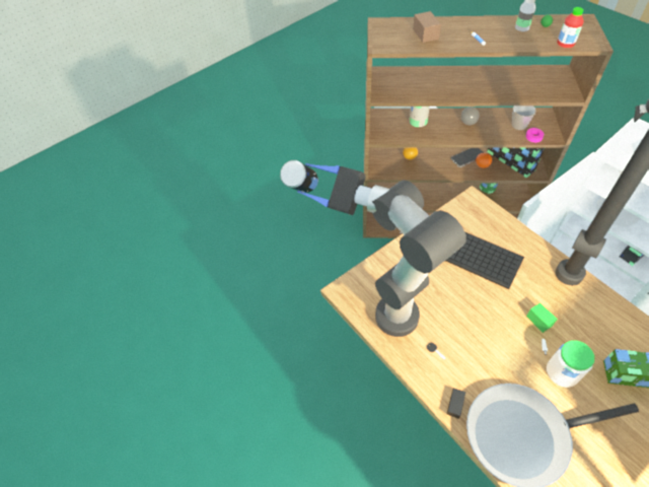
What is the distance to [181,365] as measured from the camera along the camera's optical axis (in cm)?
213.9

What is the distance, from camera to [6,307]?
235.8 cm

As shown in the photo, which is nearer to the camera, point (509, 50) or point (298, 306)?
point (509, 50)

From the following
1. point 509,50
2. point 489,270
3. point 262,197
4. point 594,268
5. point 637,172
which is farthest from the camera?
point 262,197

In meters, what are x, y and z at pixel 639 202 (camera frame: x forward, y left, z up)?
(1.813, -1.167, 0.152)

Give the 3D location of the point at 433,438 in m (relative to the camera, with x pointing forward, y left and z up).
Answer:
(1.909, -0.425, -0.762)

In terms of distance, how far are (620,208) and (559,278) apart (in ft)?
1.024

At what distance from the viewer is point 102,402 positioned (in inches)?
81.00

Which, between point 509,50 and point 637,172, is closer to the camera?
point 637,172

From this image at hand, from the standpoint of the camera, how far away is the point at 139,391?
81.86 inches

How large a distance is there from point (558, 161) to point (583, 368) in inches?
44.17

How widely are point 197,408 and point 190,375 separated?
0.150m

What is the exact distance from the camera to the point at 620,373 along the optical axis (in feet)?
3.964

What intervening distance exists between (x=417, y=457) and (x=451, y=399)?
0.772 meters

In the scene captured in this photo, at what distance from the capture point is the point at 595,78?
67.33 inches

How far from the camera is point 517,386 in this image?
4.018ft

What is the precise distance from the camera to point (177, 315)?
2.291 meters

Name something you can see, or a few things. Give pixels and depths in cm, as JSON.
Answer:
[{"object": "can", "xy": [299, 177], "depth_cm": 131.8}, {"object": "box", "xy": [455, 403], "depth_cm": 122.3}, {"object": "pan", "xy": [525, 434], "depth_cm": 119.2}, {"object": "block", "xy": [542, 318], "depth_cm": 133.1}]
